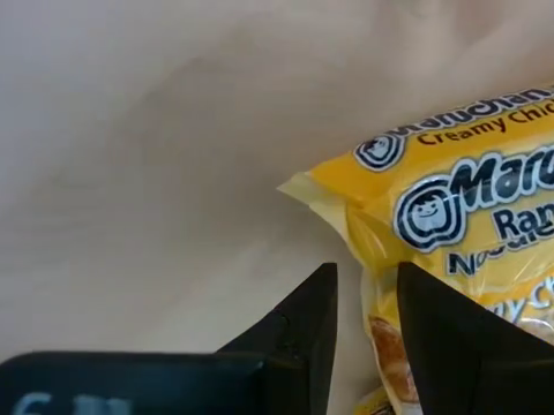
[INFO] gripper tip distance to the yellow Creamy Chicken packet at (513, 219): 2in
